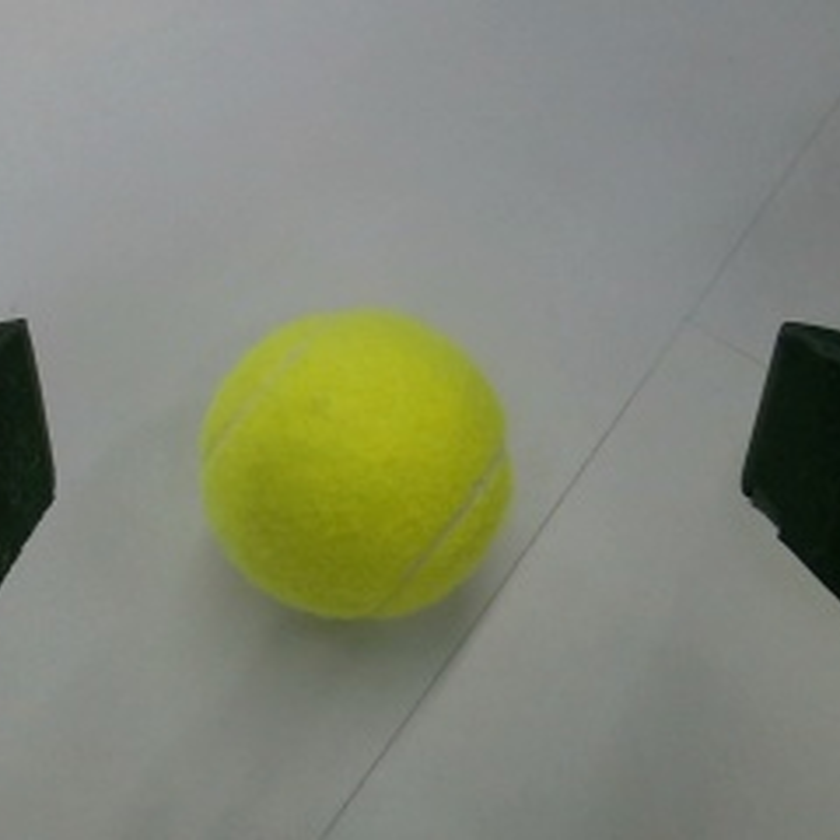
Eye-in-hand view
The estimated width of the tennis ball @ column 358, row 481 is 2.4 inches.
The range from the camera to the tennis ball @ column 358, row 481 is 5.3 inches.
